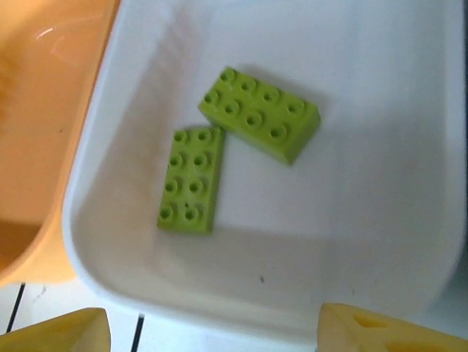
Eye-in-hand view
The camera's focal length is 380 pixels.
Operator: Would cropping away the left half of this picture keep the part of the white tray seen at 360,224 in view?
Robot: yes
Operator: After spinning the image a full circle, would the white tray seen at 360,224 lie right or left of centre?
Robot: right
